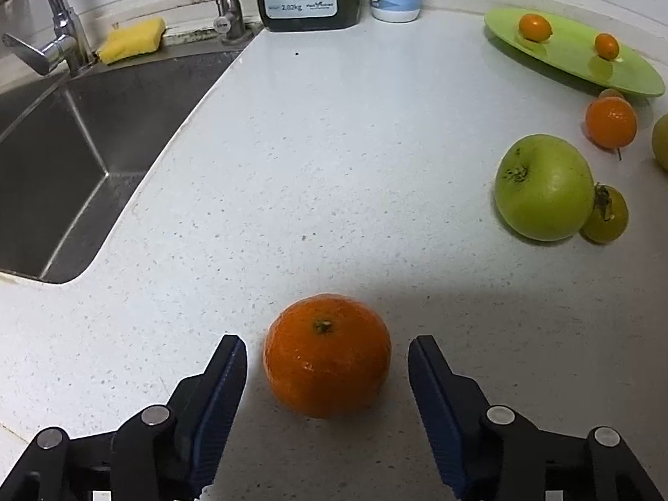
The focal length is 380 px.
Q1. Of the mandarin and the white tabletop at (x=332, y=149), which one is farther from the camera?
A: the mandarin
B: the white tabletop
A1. B

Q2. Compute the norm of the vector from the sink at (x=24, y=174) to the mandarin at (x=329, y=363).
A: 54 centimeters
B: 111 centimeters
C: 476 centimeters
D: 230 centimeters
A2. A

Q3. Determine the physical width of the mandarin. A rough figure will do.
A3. 4 centimeters

